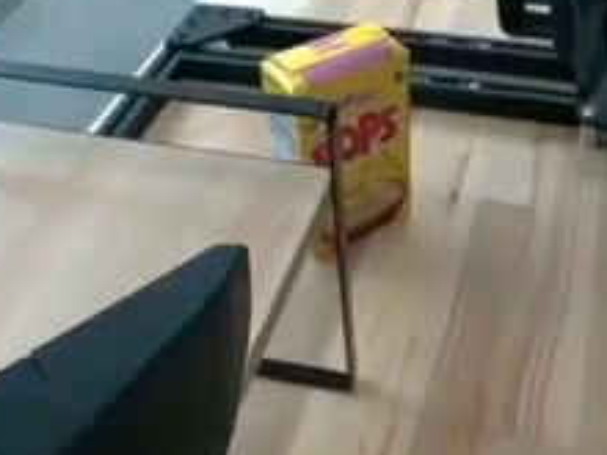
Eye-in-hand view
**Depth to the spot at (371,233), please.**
563 millimeters

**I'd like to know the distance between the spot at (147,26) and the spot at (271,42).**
1818 millimeters

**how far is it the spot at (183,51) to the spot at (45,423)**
652 millimeters

